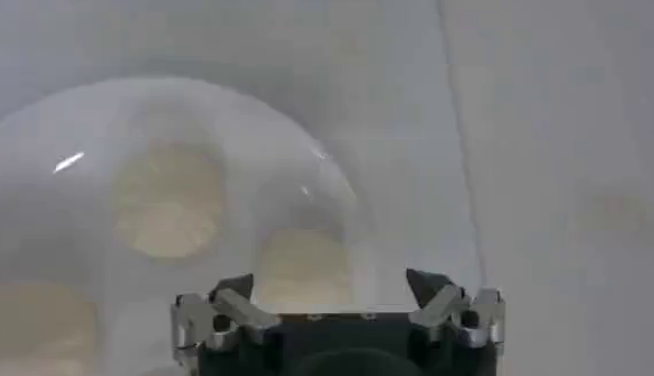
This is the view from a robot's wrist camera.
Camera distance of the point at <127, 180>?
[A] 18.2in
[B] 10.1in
[B]
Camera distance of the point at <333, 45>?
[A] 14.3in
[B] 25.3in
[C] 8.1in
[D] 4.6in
[A]
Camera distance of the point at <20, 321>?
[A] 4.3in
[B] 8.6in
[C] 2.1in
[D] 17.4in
[B]
